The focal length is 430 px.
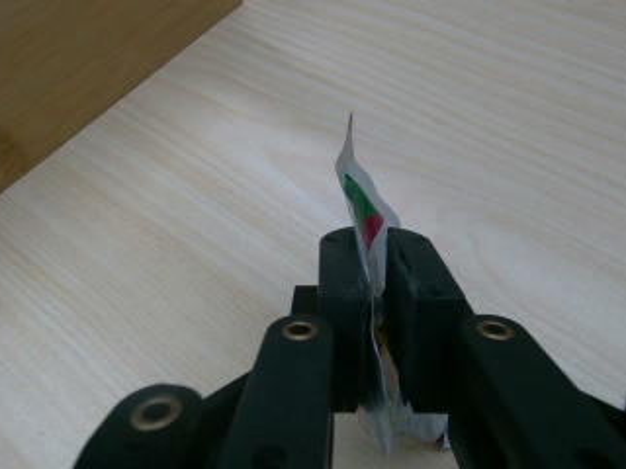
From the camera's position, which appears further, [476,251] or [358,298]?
[476,251]

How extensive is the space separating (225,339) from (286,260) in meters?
0.035

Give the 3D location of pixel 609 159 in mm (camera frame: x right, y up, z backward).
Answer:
(127, 32, -174)

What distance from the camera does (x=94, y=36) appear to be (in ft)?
0.609

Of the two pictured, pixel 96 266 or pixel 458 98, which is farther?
pixel 458 98

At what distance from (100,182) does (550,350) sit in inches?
7.34

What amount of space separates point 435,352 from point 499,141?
139 millimetres

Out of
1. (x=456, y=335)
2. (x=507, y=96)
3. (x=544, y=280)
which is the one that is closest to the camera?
(x=456, y=335)

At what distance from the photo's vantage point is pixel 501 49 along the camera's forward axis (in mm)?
213

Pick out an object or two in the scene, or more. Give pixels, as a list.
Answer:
- thin tea sachet (360,196)

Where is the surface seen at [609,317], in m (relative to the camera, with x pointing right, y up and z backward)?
(0.102, -0.029, -0.141)

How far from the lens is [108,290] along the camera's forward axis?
0.524ft

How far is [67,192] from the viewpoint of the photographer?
18.4 cm

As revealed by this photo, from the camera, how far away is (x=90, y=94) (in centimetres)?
19.7

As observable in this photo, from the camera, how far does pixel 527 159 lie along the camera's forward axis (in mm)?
177

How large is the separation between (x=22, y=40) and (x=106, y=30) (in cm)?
3.5

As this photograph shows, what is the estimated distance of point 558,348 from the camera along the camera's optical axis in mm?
137

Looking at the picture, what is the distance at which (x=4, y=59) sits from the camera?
0.534ft
